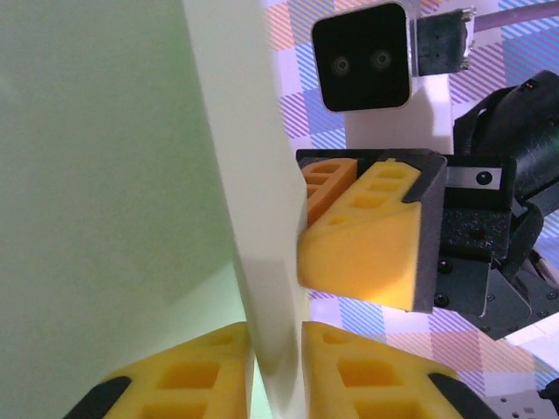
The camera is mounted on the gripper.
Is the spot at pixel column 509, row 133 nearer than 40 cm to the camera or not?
yep
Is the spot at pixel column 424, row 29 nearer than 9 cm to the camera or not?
nope
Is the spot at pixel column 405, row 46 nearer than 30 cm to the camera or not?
yep
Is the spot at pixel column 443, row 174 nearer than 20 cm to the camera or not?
yep
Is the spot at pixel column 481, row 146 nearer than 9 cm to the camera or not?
nope
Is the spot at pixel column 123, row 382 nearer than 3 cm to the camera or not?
nope
